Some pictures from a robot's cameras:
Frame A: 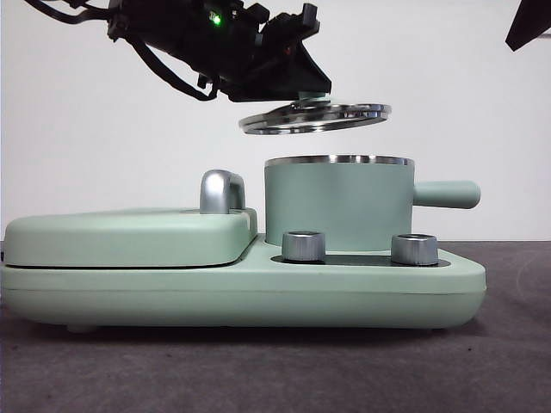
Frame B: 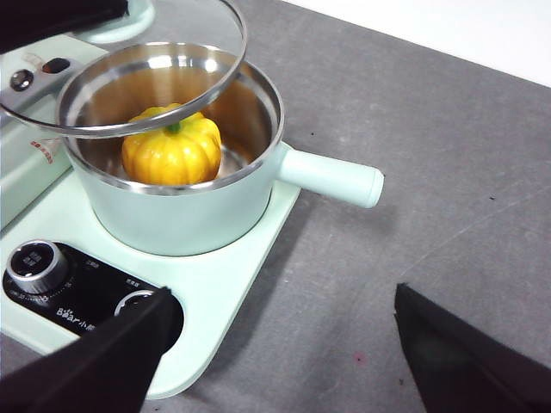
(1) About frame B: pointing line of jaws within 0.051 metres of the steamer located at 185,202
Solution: No
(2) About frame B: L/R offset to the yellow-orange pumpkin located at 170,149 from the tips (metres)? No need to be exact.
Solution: Roughly 0.09 metres left for the yellow-orange pumpkin located at 170,149.
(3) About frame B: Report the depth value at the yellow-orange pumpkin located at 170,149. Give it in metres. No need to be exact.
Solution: It's roughly 0.30 metres from the lens.
